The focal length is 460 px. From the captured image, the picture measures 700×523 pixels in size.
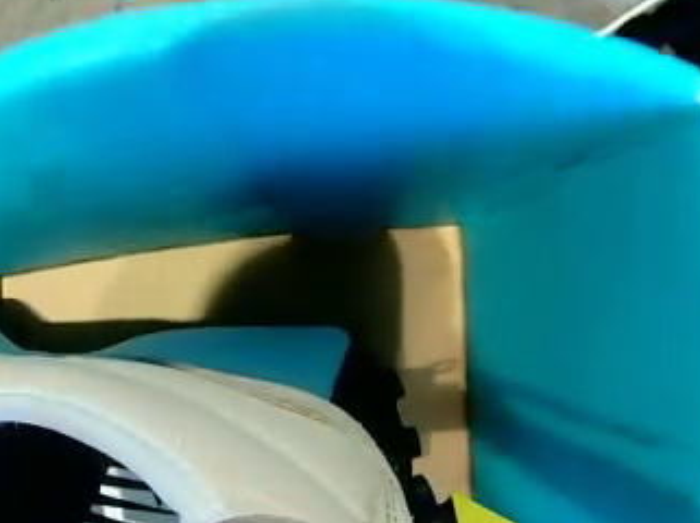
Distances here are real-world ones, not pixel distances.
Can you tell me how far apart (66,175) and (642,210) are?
0.385 feet

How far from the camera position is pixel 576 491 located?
0.337ft

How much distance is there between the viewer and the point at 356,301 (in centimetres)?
18.3

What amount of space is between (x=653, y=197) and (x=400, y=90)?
0.053 metres

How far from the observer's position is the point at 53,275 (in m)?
0.171

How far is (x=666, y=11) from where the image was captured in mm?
819

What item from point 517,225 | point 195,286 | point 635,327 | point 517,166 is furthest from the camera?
point 195,286

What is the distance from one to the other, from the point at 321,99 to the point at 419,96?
0.051 feet

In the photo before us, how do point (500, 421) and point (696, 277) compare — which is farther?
point (500, 421)

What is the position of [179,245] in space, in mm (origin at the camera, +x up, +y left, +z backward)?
(8, 67, -173)

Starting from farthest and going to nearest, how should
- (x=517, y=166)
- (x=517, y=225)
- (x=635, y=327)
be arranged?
(x=517, y=225), (x=517, y=166), (x=635, y=327)

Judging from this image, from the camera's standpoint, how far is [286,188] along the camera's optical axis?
116 mm

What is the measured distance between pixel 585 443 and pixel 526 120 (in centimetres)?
8.2

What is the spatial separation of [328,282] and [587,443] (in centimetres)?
11.5

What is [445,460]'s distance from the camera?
182mm

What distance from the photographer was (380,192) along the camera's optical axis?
130mm

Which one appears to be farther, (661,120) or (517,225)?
(517,225)

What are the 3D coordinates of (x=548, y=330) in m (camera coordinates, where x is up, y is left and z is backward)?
(-0.019, -0.056, -0.120)

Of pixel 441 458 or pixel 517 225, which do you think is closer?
pixel 517 225

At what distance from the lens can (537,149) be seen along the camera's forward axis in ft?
0.314

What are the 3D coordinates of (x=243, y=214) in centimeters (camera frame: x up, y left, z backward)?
(1.5, 3.3, -13.9)

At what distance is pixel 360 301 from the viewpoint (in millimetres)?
184

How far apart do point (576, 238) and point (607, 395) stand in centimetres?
4.0
